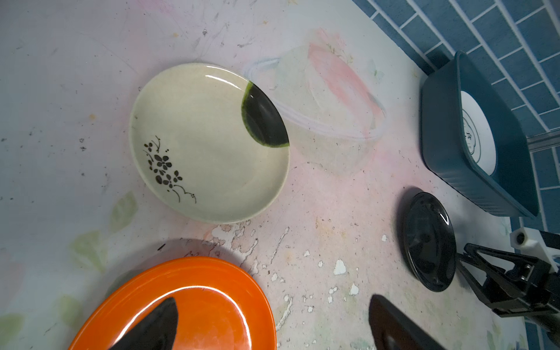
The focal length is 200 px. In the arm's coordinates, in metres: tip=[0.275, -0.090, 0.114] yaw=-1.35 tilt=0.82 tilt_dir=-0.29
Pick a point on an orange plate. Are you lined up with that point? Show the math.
Orange plate: at (206, 302)
Going straight down, the gripper lands at: (221, 275)
Error right in the picture ≈ -0.010 m
Error up in the picture ≈ -0.021 m
Picture right, in the arm's axes = (cos(yaw), sin(yaw)) = (cos(-1.35), sin(-1.35)) = (0.219, -0.976)
Picture up, in the arm's axes = (-sin(yaw), cos(yaw)) = (0.976, 0.219)
Move = error right * picture right + error up * picture up = -0.010 * (0.219, -0.976) + (-0.021) * (0.976, 0.219) = (-0.023, 0.005) m
Goal = tip + move = (0.275, -0.090) + (-0.023, 0.005) = (0.252, -0.085) m
Distance to move = sqrt((-0.023)^2 + 0.005^2) = 0.024 m
Lined up (within 0.02 m)? 0.024 >= 0.02, so no
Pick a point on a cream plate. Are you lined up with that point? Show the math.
Cream plate: at (206, 142)
Going straight down, the gripper lands at: (221, 275)
Error right in the picture ≈ -0.019 m
Error up in the picture ≈ 0.120 m
Picture right, in the arm's axes = (cos(yaw), sin(yaw)) = (cos(-1.35), sin(-1.35)) = (0.219, -0.976)
Picture up, in the arm's axes = (-sin(yaw), cos(yaw)) = (0.976, 0.219)
Move = error right * picture right + error up * picture up = -0.019 * (0.219, -0.976) + 0.120 * (0.976, 0.219) = (0.113, 0.045) m
Goal = tip + move = (0.275, -0.090) + (0.113, 0.045) = (0.388, -0.045) m
Distance to move = sqrt(0.113^2 + 0.045^2) = 0.122 m
Lined up (within 0.02 m)? 0.122 >= 0.02, so no
